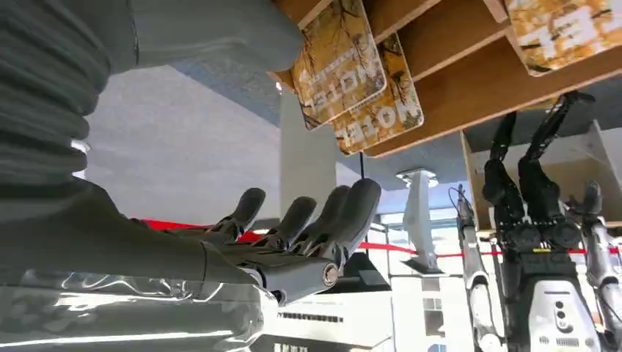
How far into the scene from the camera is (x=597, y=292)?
171.5cm

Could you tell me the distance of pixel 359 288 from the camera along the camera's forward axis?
1.057 metres

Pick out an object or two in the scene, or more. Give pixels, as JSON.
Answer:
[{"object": "box", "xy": [469, 66]}, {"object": "cards", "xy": [339, 61]}]

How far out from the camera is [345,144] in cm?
17.6
